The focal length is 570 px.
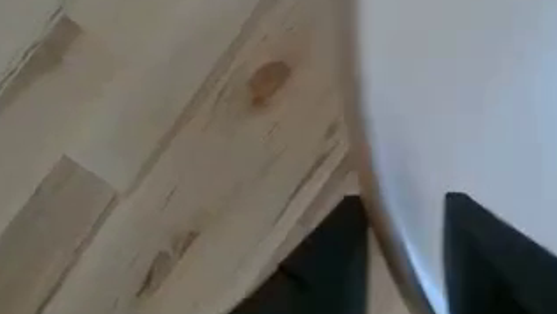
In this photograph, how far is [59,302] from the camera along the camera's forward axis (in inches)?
13.69

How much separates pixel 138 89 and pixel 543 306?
302 millimetres

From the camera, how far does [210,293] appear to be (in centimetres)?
35.9

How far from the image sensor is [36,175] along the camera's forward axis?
337mm

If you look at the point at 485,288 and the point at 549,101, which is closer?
the point at 485,288

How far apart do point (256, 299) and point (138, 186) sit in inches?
11.30

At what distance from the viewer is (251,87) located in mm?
346

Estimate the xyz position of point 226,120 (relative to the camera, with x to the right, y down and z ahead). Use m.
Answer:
(-0.030, -0.022, 0.347)

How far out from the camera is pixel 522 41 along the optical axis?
0.378ft

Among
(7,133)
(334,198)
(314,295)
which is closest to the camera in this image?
(314,295)

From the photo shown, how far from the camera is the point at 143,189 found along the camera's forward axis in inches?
13.61

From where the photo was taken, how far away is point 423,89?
0.339 feet

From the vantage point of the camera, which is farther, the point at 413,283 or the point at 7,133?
the point at 7,133

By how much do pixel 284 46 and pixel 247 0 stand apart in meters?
0.035

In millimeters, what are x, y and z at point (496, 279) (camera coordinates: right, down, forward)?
(28, 16, 71)

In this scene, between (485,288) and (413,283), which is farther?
(413,283)

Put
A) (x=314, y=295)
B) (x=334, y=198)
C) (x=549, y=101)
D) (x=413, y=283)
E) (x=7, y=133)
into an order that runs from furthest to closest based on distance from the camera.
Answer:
1. (x=334, y=198)
2. (x=7, y=133)
3. (x=549, y=101)
4. (x=413, y=283)
5. (x=314, y=295)

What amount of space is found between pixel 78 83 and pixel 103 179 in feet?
0.182

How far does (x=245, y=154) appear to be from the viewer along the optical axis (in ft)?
1.151

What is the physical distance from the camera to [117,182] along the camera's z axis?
1.126 ft

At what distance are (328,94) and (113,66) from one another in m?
0.126

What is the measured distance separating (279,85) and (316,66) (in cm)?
2.6

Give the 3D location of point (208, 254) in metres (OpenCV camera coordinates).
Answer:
(-0.040, 0.058, 0.356)
